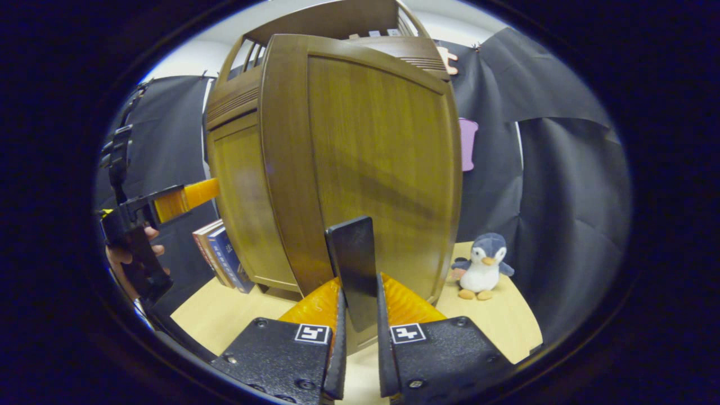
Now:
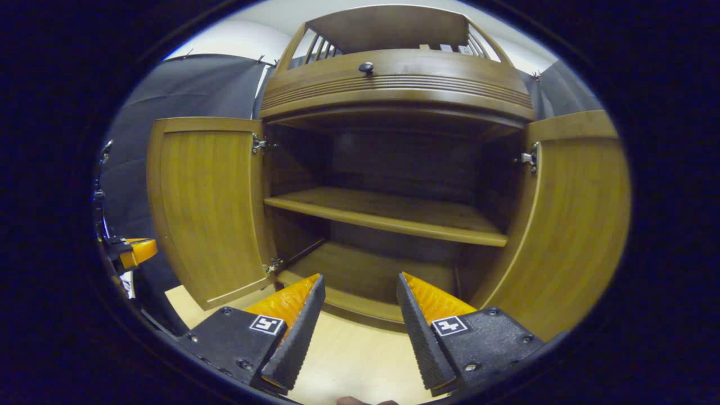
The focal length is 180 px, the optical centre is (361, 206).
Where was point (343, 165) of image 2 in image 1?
hidden
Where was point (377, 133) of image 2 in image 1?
hidden
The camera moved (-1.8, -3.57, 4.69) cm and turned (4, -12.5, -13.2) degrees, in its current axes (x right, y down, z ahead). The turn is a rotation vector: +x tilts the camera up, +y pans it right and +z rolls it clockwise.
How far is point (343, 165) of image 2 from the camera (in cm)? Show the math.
Same point in image 1: hidden, so can't triangulate
Depth by eye ≈ 59.2 cm
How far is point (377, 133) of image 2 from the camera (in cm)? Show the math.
Same point in image 1: hidden, so can't triangulate
Depth by eye ≈ 51.9 cm
